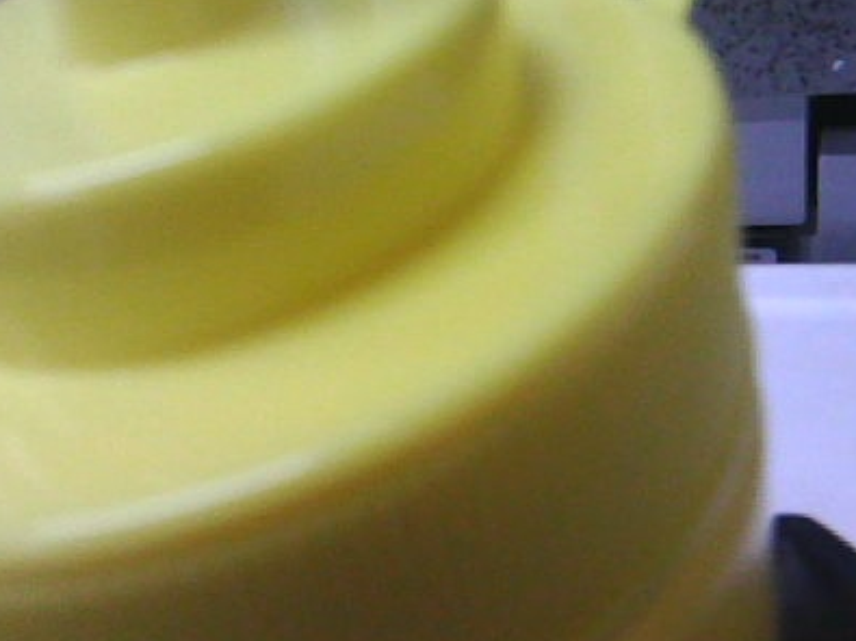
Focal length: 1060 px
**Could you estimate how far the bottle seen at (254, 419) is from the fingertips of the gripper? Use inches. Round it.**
3 inches

